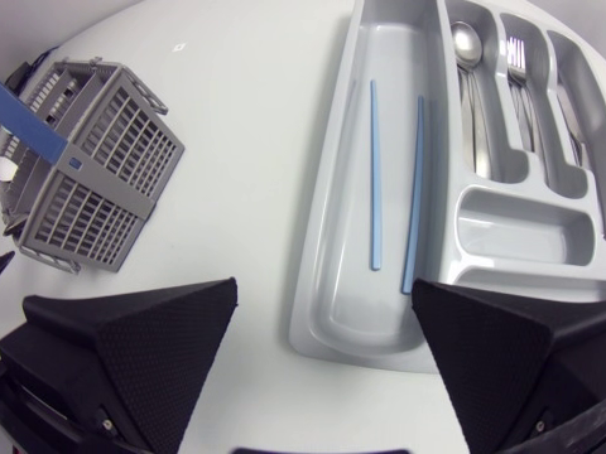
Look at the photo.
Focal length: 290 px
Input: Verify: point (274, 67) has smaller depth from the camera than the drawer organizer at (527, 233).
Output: No.
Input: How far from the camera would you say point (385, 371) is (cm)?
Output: Roughly 17.7 centimeters from the viewpoint.
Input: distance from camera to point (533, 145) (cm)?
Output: About 19.6 centimeters from the camera.
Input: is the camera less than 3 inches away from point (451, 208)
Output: No.
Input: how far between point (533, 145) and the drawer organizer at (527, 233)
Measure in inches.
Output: roughly 3.8 inches
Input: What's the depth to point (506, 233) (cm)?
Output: It's 17.4 centimeters away.
